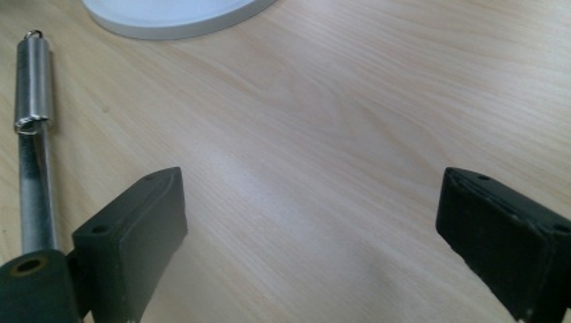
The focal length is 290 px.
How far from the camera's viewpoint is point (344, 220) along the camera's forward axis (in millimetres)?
152

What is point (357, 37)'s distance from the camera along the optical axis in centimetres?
22.2

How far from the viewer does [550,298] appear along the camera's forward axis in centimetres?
6.2

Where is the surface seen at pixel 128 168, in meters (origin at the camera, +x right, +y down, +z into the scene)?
(-0.095, 0.005, 0.178)

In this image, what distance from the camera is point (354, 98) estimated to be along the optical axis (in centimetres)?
19.2

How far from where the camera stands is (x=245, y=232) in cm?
15.2

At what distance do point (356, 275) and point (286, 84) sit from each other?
0.426ft

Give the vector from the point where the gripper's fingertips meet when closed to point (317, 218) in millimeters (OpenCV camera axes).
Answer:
(8, 24, 41)

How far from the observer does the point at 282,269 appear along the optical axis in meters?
0.14

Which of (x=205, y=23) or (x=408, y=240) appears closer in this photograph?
(x=408, y=240)

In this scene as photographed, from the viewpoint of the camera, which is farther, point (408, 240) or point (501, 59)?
point (501, 59)

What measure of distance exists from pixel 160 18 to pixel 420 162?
0.22 m

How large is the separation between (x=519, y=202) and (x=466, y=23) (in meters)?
0.21

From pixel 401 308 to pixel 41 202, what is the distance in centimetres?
19.3

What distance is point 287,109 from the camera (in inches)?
7.54

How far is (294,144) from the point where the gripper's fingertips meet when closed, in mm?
67

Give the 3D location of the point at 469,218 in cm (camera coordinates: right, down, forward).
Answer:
(5.1, 1.6, 8.1)

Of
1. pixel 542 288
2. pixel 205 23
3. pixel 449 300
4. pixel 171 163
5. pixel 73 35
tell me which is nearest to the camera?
pixel 542 288

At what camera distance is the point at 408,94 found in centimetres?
19.0

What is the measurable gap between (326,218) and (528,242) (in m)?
0.10

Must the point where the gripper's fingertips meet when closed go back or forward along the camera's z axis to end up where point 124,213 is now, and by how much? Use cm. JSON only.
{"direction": "back", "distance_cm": 4.5}

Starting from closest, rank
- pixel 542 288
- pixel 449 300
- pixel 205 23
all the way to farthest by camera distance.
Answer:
pixel 542 288, pixel 449 300, pixel 205 23

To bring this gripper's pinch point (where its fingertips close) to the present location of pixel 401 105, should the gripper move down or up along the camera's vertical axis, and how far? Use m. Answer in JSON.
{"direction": "up", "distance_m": 0.042}

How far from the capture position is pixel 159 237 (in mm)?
78

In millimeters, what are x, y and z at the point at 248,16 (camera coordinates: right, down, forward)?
(-30, -120, 242)

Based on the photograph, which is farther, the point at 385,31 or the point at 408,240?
the point at 385,31

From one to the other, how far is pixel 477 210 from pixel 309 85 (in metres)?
0.14
